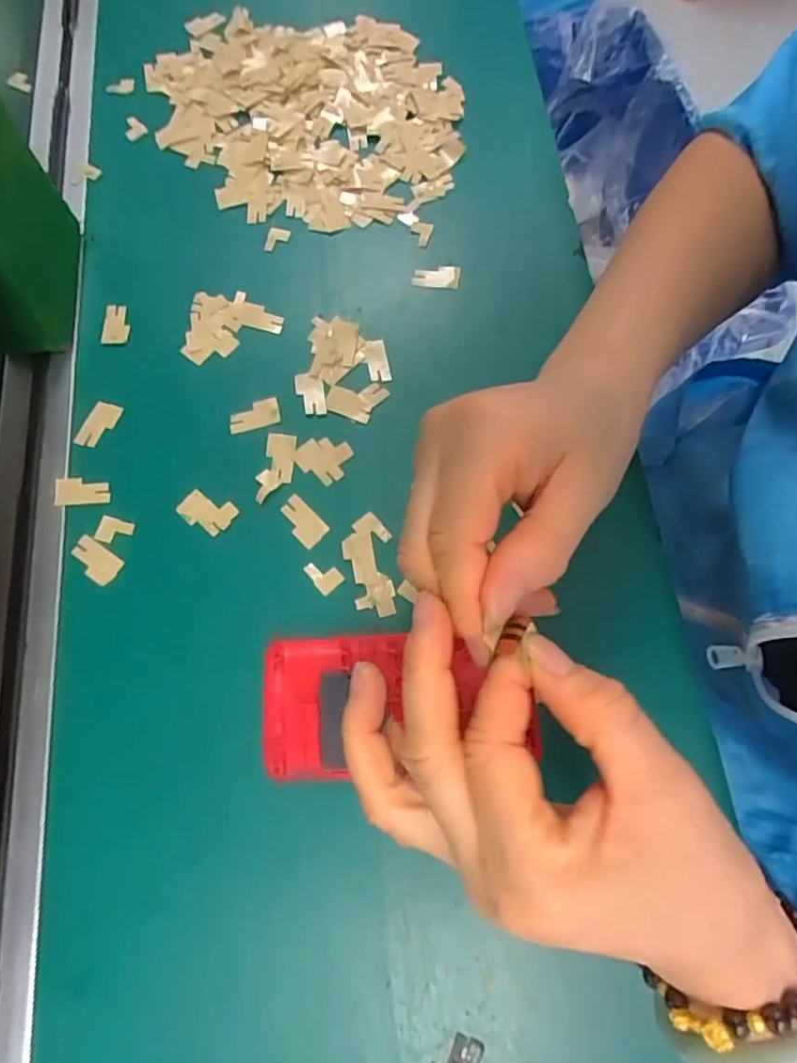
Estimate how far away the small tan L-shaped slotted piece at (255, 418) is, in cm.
33.3
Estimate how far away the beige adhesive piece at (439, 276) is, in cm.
36.1
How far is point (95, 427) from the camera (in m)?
0.330
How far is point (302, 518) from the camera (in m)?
0.312
